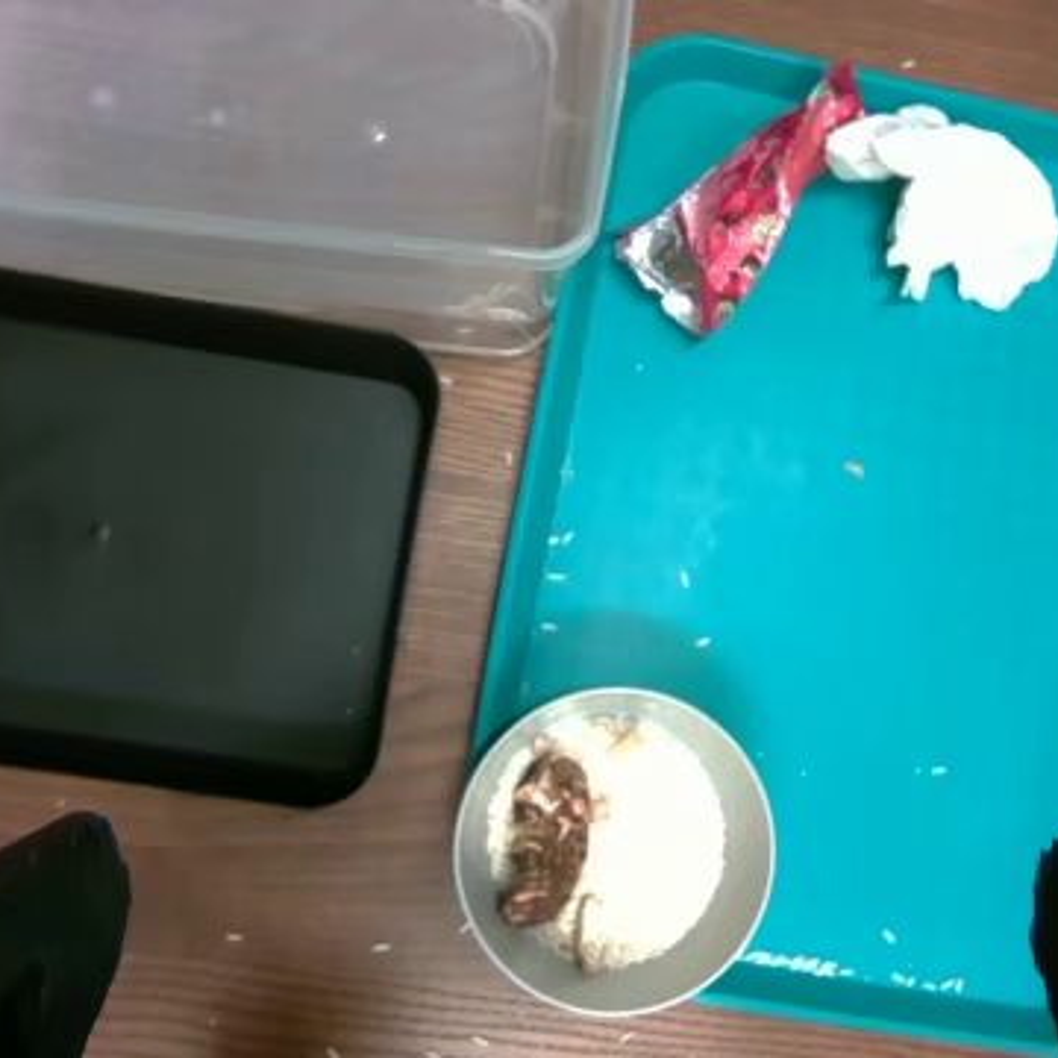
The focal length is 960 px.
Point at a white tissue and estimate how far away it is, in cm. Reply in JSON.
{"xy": [977, 218], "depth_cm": 40.7}
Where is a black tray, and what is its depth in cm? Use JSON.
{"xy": [36, 548], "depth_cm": 38.9}
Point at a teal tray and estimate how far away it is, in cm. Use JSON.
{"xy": [918, 618], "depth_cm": 42.1}
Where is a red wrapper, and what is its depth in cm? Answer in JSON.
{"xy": [695, 254], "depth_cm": 40.4}
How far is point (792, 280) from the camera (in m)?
0.433
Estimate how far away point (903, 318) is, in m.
0.436
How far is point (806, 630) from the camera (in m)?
0.415
